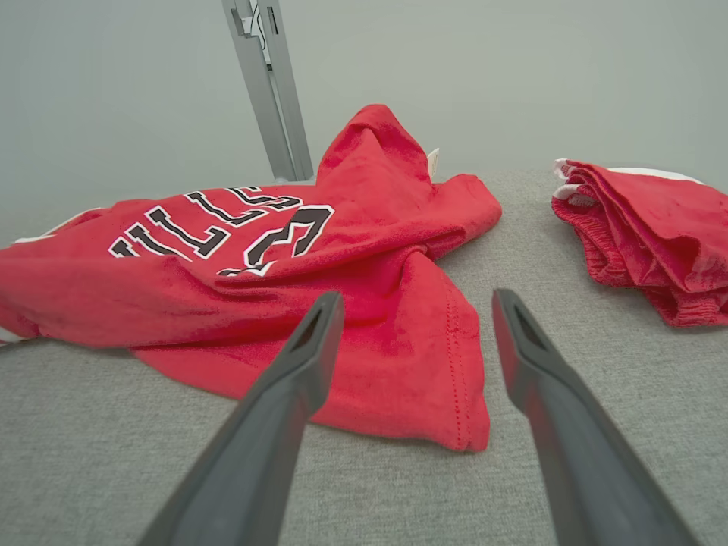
Which is closest to the camera between the spot at pixel (375,504) and the spot at pixel (629,365)?
the spot at pixel (375,504)
Depth reading at the spot at pixel (385,407)?
about 170 mm
At what distance from the camera does the spot at pixel (54,331) appear?
about 222 mm
